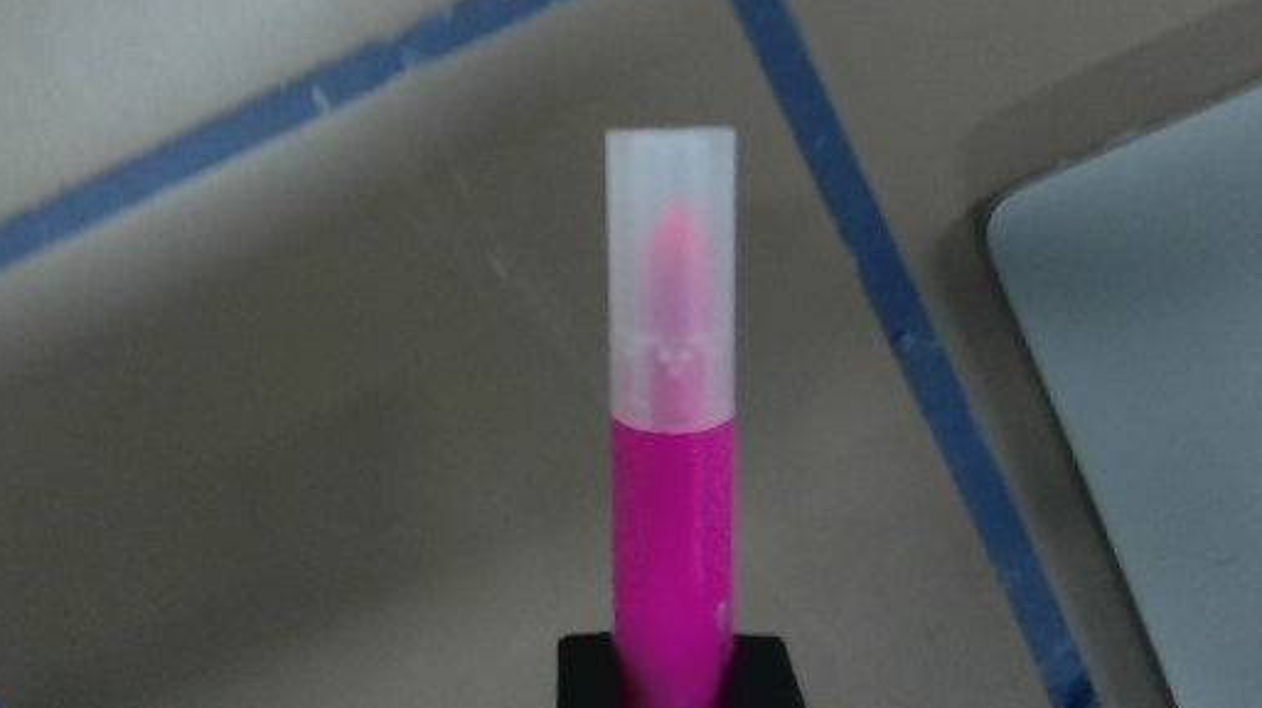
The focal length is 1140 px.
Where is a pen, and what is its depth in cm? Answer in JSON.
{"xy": [670, 175], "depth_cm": 13.6}
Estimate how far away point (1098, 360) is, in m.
0.24
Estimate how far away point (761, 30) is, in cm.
23.6
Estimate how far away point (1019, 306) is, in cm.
23.7
